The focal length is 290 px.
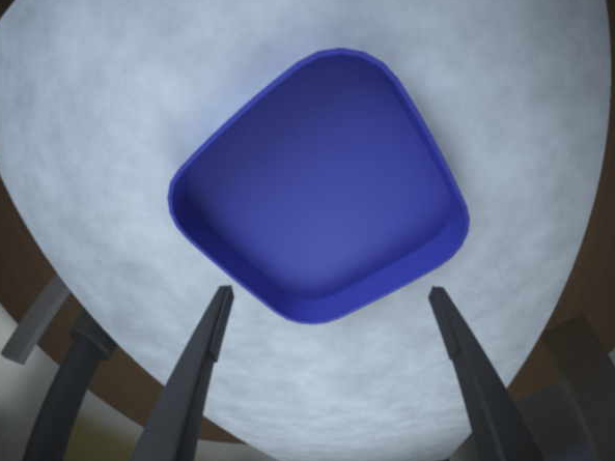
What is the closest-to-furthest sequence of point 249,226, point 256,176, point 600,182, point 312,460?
point 256,176
point 249,226
point 312,460
point 600,182

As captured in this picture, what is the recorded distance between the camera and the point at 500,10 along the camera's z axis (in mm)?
129

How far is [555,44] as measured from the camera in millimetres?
132

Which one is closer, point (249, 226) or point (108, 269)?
point (249, 226)

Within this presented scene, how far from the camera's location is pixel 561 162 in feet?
0.622

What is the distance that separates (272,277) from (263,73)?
0.585 feet

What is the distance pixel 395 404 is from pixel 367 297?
36.6 centimetres

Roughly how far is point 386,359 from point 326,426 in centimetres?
31.6

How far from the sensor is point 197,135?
195 mm

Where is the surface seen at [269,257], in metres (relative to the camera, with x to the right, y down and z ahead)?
(-0.034, 0.024, 0.254)

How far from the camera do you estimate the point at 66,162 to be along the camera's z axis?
0.204 m

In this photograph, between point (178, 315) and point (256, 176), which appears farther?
point (178, 315)

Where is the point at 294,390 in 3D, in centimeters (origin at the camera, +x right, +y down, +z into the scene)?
(-2.4, 25.9, 41.4)

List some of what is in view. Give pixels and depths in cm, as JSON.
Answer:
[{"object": "tray", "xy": [323, 191], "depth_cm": 21.6}]

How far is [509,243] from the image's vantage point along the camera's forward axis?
0.799 ft

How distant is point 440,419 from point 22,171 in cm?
90.8

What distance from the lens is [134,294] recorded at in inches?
11.78

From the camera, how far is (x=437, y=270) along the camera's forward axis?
264 mm
